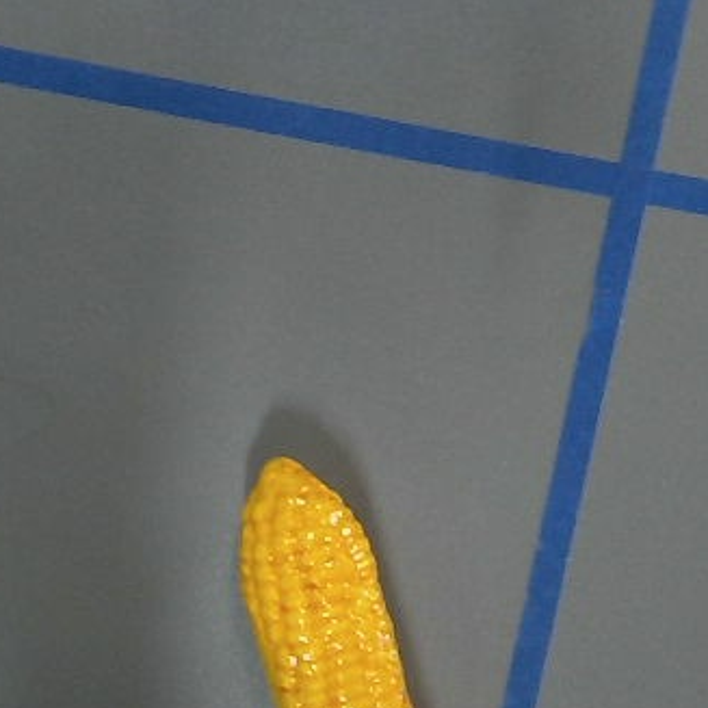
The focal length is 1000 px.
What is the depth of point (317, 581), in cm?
26.0
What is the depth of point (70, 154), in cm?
27.6
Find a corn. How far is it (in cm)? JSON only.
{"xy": [325, 635], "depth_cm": 26.1}
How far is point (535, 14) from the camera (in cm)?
27.0
